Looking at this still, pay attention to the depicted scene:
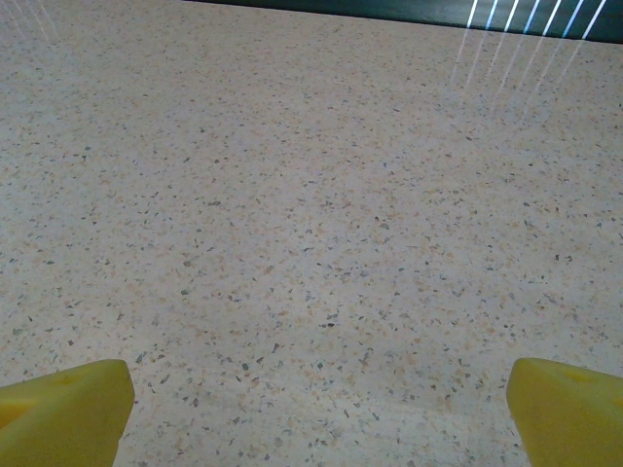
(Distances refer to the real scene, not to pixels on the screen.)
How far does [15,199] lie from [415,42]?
0.351 m

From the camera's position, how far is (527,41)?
36.5 cm

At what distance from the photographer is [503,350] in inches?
6.82

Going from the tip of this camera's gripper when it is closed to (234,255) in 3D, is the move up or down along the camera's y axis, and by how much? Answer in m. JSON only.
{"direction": "up", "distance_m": 0.025}

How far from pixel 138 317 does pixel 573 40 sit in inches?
17.63

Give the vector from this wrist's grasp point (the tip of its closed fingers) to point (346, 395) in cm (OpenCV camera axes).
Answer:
(1.3, 3.2, 6.8)

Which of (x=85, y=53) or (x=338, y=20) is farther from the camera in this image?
(x=338, y=20)

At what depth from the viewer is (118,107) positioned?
292 millimetres

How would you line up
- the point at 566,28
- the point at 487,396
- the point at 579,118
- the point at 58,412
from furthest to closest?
1. the point at 566,28
2. the point at 579,118
3. the point at 487,396
4. the point at 58,412

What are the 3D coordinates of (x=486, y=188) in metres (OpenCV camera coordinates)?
(0.109, -0.031, 0.239)

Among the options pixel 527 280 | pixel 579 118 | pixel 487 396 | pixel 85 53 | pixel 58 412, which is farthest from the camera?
pixel 85 53

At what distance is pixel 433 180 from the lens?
0.243 meters

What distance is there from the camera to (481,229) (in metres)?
0.218

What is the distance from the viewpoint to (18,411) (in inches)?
2.72

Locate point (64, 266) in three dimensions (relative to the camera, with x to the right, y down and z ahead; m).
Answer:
(-0.132, 0.015, 0.200)

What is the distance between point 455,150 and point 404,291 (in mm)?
123

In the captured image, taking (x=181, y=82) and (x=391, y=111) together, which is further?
(x=181, y=82)

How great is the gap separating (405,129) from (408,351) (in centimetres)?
16.8

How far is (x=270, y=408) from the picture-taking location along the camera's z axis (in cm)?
15.8

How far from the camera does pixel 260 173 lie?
0.807 ft

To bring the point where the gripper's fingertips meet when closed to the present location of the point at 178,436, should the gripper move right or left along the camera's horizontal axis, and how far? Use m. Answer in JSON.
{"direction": "left", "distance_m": 0.055}

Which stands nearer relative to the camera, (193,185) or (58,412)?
(58,412)

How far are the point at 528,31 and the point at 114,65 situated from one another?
1.300 ft

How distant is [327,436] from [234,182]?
155 mm

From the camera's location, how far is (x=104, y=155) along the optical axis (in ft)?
0.841

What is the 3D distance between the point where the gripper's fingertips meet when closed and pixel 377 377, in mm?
82

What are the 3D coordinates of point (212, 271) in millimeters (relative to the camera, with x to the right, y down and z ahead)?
(-52, 18, 199)
